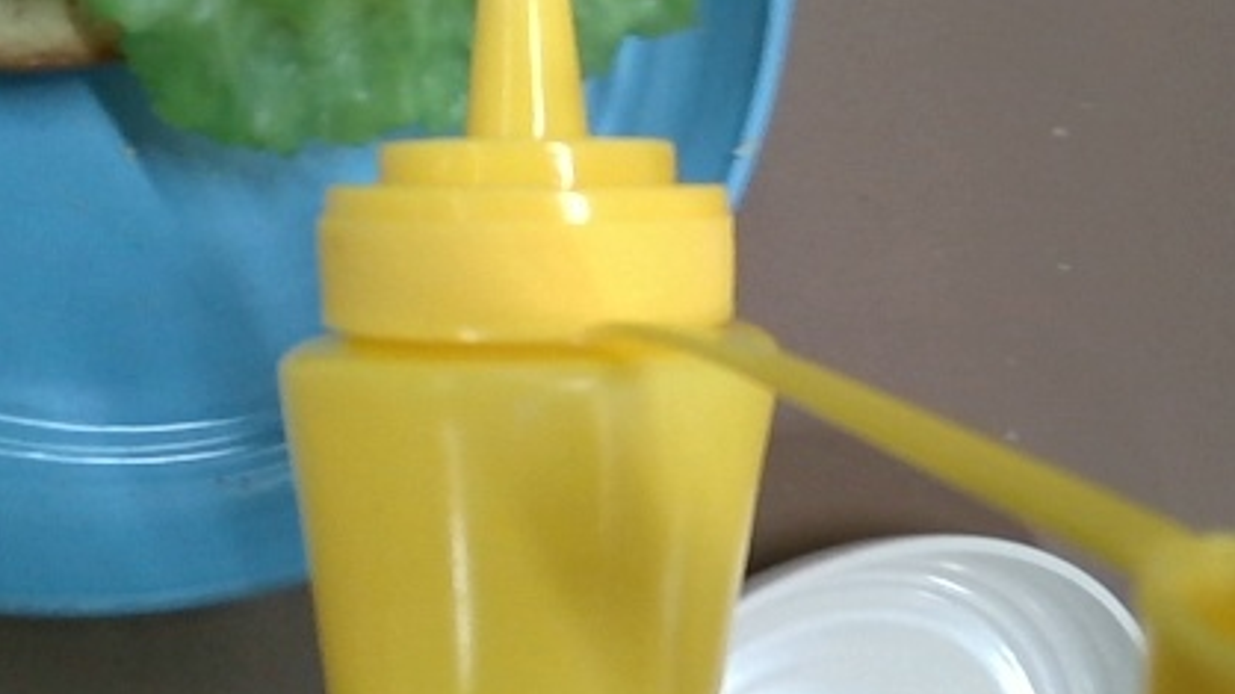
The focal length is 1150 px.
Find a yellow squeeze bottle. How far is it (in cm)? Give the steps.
Location: (527, 491)
Opposite edges: (303, 504), (763, 446)
Size in pixels = √((763 − 303)² + (504 − 446)²) = 464 px
Real size ≈ 3.8 cm
Distance = focal length × real size / size in pixels = 1150 × 3.8 / 464 = 9.4 cm
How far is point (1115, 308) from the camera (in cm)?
28.6
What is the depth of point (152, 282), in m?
0.182
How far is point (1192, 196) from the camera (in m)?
0.286
